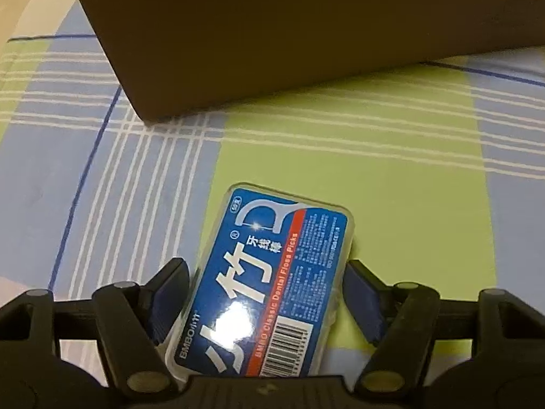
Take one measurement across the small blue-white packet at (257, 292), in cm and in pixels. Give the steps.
Physical size ~ 5.1 cm
Opposite edges: (197, 273), (334, 316)
Size in the image = sqrt((334 - 197)**2 + (316 - 273)**2) = 144 px
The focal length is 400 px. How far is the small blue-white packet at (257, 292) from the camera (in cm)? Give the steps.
Distance = focal length * physical size / size in the image = 400 * 5.1 / 144 = 14.2 cm
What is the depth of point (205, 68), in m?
0.19
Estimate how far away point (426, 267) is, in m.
0.18
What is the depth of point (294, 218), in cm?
14.6
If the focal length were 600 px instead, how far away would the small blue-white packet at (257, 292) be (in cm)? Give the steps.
Distance = focal length * physical size / size in the image = 600 * 5.1 / 144 = 21.2 cm
